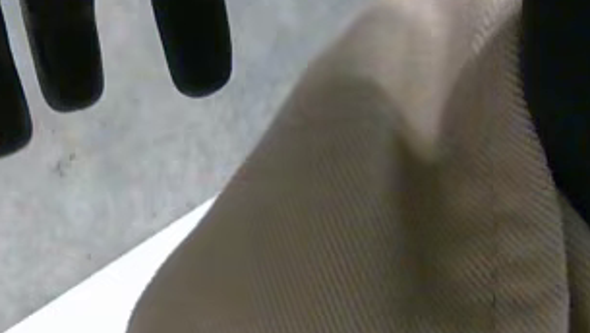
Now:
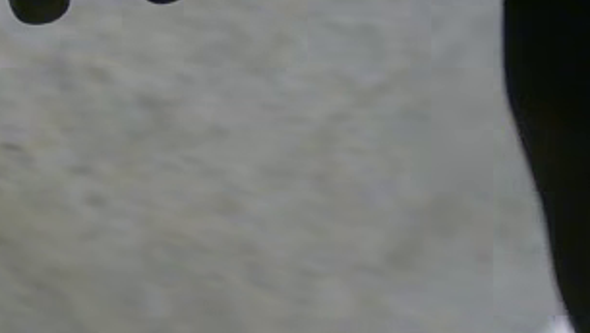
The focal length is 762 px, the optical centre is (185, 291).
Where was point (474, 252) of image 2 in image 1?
[55, 163]
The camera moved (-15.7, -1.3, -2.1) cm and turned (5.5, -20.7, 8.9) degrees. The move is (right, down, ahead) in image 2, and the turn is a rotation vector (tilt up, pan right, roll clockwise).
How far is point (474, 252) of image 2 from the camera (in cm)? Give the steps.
Same point in image 1: (55, 163)
Lens distortion: small
Corrected for the turn = (55, 163) rotated by (-5.5, 20.7, -8.9) degrees = (320, 238)
Shift in x = 320 - 474 = -154 px
Pixels from centre = 320 - 185 = 135 px
Depth = (focal length * move right - pixels from centre * move ahead) / shift = (762 * (-15.7) - 135 * (-2.1)) / (-154) = (-11963.4 - (-283.5)) / (-154) = -11679.9 / (-154) = 75.8 cm
